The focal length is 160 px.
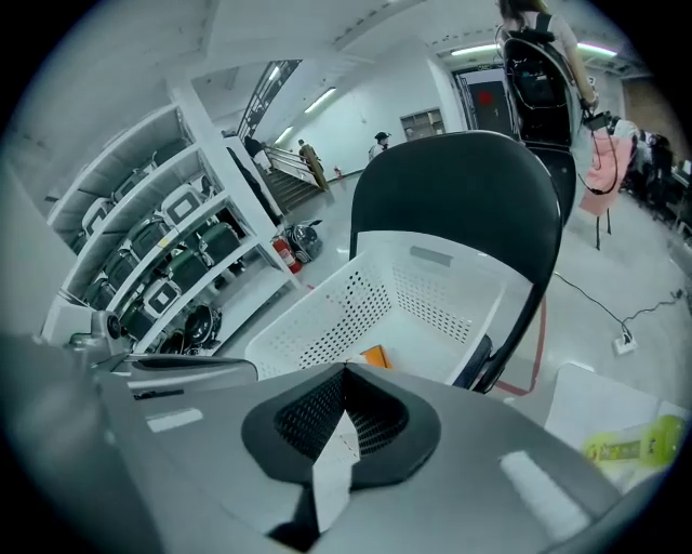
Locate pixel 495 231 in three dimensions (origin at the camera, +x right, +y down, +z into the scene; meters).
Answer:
(0.217, -0.075, 0.182)

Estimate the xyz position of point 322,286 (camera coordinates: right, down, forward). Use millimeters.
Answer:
(-44, 7, 309)

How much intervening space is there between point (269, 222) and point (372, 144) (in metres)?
3.580

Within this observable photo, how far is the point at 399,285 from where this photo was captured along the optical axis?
374mm

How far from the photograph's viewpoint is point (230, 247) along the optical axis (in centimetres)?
111.3

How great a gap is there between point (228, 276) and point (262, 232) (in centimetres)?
94.0

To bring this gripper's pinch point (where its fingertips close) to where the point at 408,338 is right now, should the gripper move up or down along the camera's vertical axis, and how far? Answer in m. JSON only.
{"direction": "down", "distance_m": 0.084}

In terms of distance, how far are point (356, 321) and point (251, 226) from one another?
150.1 centimetres

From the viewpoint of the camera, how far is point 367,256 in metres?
0.341

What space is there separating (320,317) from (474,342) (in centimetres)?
26.5

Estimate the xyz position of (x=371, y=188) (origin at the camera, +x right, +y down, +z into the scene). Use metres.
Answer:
(0.061, -0.223, 0.356)

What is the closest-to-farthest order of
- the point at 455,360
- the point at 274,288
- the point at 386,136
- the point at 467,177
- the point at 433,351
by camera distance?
the point at 467,177
the point at 455,360
the point at 433,351
the point at 274,288
the point at 386,136

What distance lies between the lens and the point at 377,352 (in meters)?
0.309

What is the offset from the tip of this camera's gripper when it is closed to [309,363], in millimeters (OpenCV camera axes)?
(-76, 133, 244)

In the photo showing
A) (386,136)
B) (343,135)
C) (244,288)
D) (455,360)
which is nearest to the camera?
(455,360)

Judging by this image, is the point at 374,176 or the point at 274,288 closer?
the point at 374,176

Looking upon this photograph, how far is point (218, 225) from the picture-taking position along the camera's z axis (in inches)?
41.02

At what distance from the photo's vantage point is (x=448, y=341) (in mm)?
322

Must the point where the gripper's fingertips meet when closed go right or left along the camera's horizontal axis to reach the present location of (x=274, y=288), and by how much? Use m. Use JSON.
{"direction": "left", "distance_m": 0.640}

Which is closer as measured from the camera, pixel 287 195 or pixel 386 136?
pixel 386 136

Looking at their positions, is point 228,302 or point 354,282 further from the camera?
point 228,302

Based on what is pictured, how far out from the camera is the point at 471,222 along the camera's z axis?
21.2 cm

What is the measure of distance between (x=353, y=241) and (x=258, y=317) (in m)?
1.345

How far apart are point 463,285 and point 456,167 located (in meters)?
0.189

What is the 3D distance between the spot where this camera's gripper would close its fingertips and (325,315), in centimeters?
23.0

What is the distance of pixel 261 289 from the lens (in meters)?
1.491

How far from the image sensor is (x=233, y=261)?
110.2 centimetres
